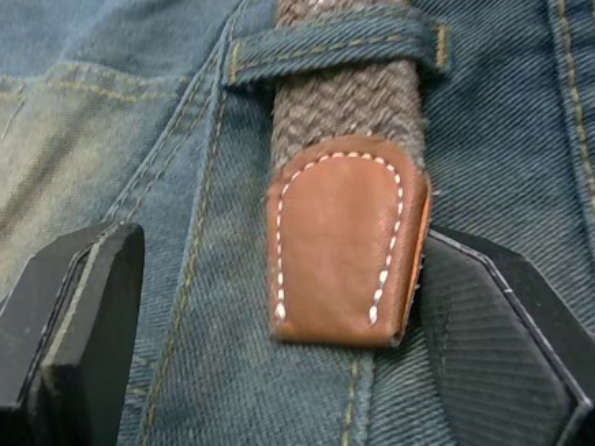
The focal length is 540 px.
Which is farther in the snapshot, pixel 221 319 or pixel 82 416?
pixel 221 319

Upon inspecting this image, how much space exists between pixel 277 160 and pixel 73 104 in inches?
3.02

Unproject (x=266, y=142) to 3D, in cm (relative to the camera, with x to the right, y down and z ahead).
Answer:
(-0.8, -1.9, 12.8)

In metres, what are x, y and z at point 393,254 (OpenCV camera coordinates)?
(0.016, 0.005, 0.094)

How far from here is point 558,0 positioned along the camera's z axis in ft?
0.398

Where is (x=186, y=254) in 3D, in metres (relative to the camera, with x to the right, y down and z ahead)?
(-0.024, 0.007, 0.114)

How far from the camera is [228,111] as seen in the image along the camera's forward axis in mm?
128

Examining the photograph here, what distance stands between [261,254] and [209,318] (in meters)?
0.018

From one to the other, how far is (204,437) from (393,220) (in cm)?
4.9

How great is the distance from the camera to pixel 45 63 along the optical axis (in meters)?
0.173

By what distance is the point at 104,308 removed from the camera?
0.216 ft

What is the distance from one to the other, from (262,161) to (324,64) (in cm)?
2.6

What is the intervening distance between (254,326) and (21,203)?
0.255 feet

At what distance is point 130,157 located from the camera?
140mm

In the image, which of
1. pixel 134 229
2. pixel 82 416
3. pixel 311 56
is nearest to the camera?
pixel 82 416

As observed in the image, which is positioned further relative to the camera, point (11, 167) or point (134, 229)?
point (11, 167)

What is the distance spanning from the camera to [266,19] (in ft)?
0.482

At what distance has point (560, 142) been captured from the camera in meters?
0.112

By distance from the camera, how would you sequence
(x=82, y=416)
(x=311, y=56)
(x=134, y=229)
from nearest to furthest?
(x=82, y=416) < (x=134, y=229) < (x=311, y=56)

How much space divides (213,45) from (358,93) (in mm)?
68

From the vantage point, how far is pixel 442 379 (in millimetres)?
83

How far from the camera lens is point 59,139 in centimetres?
14.6

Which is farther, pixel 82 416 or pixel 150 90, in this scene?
pixel 150 90
